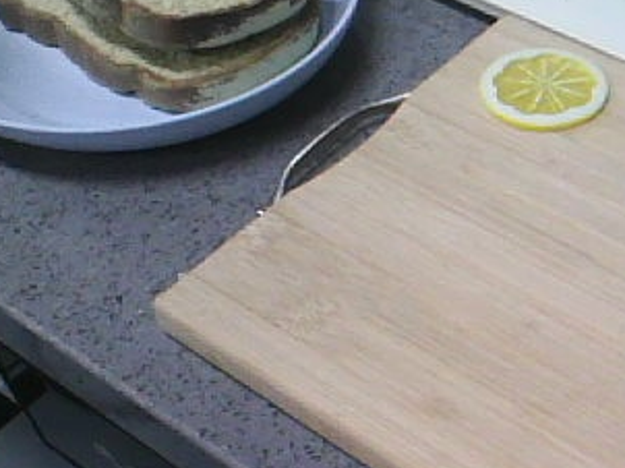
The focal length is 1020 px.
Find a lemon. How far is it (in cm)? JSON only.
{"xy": [537, 88], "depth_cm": 46.3}
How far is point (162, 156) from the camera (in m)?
0.47
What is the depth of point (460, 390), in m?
0.36
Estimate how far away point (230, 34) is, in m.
0.46
